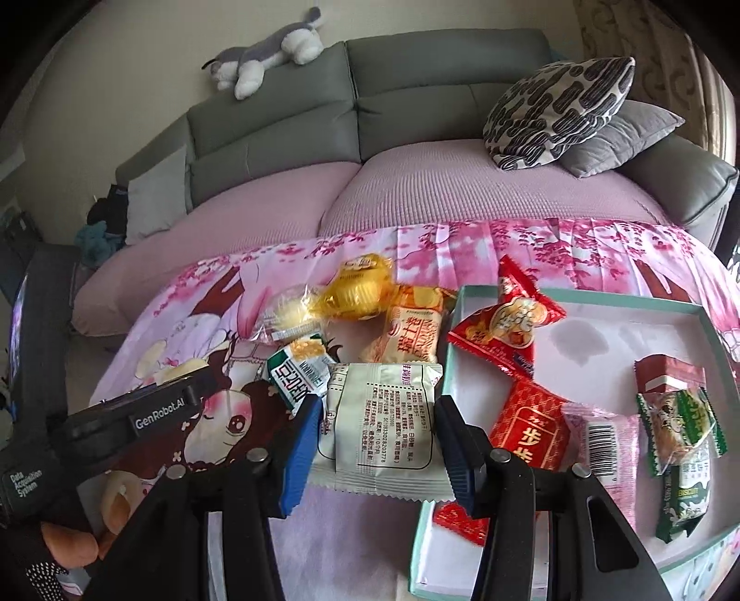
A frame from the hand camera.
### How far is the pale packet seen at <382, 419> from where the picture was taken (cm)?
11.1 cm

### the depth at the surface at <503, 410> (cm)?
17.0 cm

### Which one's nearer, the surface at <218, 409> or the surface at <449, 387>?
The surface at <449, 387>

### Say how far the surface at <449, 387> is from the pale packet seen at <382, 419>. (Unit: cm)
8.9 cm

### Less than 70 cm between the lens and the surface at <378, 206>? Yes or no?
Yes

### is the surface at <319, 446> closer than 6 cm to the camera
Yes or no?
No

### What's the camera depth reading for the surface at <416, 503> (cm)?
15.5 cm

